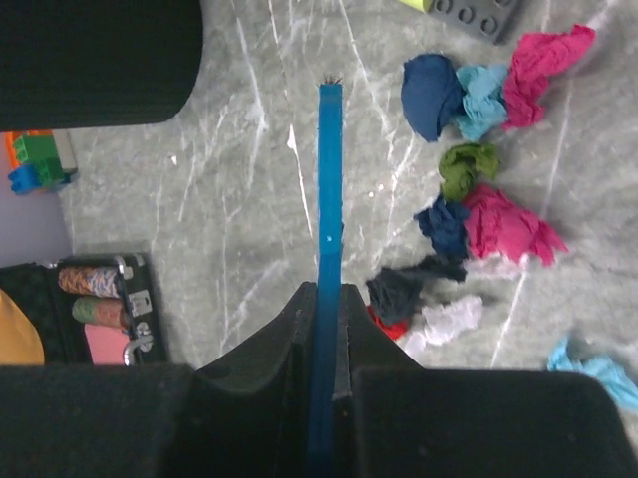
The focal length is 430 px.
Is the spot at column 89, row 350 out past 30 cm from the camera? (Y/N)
Y.
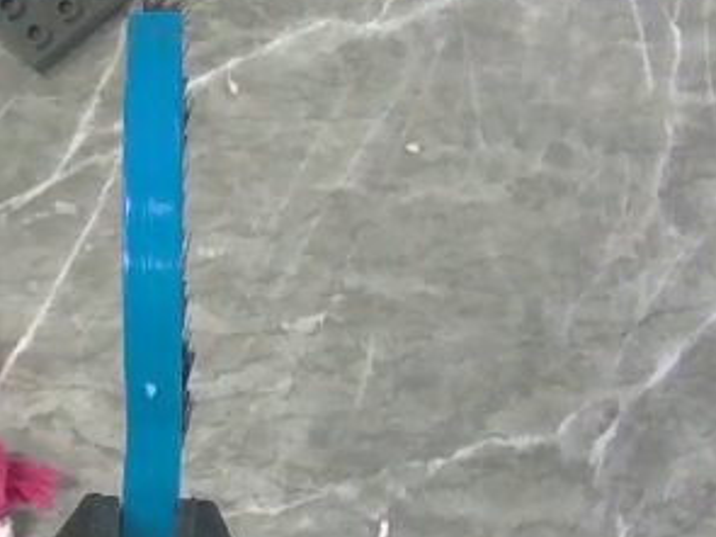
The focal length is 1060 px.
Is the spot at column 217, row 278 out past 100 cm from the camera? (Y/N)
N.
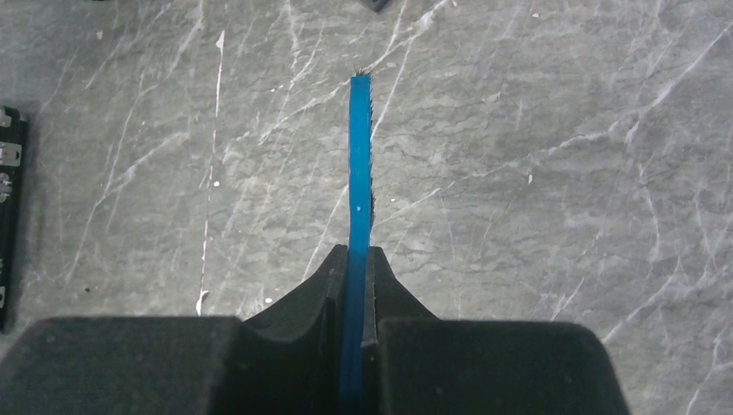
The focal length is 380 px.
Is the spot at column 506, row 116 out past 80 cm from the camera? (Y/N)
N.
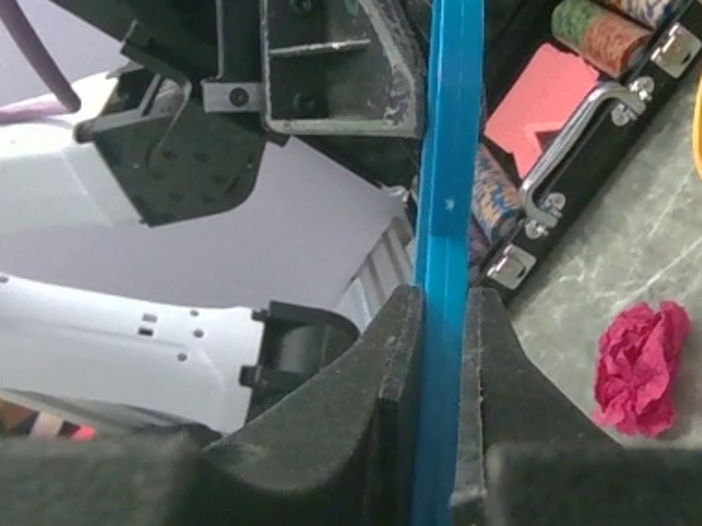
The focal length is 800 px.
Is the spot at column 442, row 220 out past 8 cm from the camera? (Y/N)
Y.
